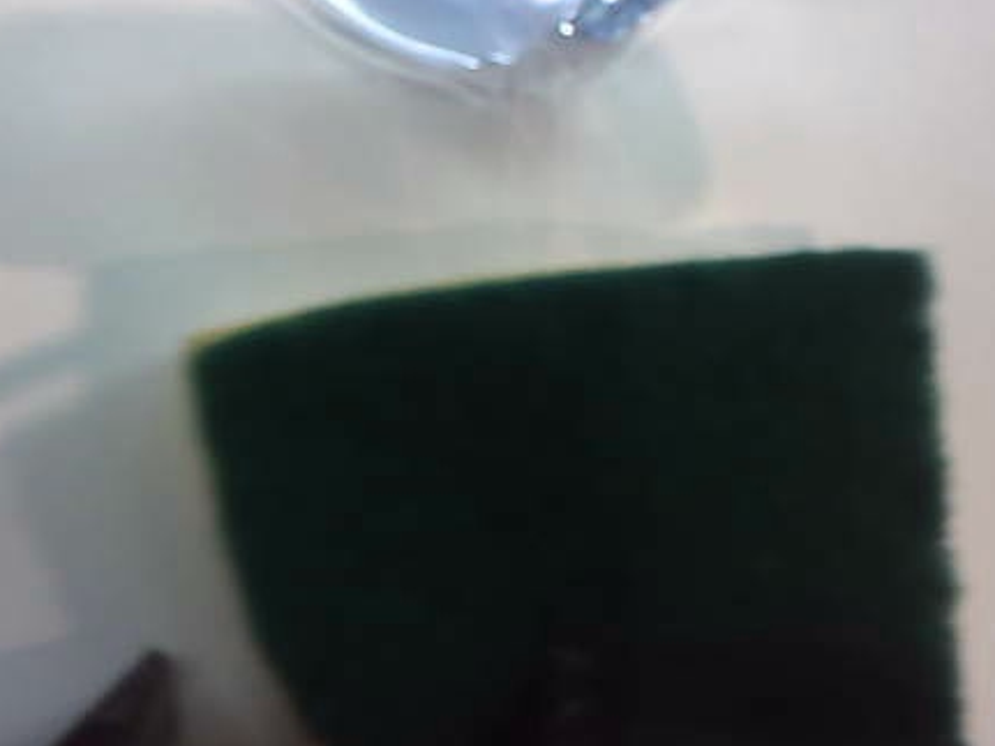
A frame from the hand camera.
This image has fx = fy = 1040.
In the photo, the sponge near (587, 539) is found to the right of the gripper.
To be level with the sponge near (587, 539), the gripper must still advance 2 cm.
